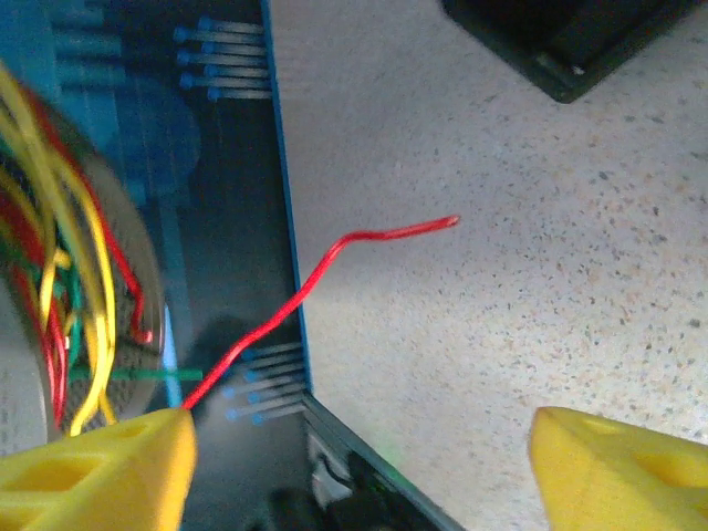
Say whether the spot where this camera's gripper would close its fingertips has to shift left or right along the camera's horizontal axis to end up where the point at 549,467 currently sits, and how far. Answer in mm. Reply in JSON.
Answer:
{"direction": "right", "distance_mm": 38}

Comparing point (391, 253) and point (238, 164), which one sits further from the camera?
point (238, 164)

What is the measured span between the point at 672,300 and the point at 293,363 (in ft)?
2.091

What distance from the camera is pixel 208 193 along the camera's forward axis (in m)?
0.690

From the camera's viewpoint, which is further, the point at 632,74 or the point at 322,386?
the point at 322,386

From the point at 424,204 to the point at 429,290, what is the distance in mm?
69

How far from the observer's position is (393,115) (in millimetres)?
367

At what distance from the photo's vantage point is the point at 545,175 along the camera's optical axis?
23.1 cm

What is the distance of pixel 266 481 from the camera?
29.00 inches

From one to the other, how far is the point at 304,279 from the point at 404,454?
12.47 inches

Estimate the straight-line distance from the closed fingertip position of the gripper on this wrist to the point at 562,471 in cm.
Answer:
4.0

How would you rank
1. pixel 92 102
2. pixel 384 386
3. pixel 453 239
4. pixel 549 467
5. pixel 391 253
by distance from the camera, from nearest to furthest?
pixel 549 467
pixel 453 239
pixel 391 253
pixel 384 386
pixel 92 102

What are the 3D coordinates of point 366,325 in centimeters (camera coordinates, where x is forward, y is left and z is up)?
(47.2, -1.2, -6.1)

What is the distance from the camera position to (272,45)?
2.244ft

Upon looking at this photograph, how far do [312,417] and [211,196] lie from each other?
0.393 metres

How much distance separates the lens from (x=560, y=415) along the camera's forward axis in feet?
0.273

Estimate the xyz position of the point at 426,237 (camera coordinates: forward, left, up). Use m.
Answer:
(0.344, -0.056, 0.026)

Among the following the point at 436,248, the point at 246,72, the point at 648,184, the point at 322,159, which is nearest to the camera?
the point at 648,184

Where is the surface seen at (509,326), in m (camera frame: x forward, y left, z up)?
(0.271, -0.096, -0.036)

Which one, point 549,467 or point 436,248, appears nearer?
point 549,467

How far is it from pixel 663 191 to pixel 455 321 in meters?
0.170

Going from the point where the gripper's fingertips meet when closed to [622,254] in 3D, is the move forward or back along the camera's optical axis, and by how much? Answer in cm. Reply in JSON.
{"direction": "forward", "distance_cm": 10.5}

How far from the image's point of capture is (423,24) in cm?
31.3

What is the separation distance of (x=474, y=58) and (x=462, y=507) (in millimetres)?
330

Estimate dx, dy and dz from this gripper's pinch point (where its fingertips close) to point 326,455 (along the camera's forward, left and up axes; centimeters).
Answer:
(56.8, 4.5, -24.9)

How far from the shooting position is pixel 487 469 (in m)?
0.308

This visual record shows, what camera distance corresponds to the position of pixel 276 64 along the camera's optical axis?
2.194ft
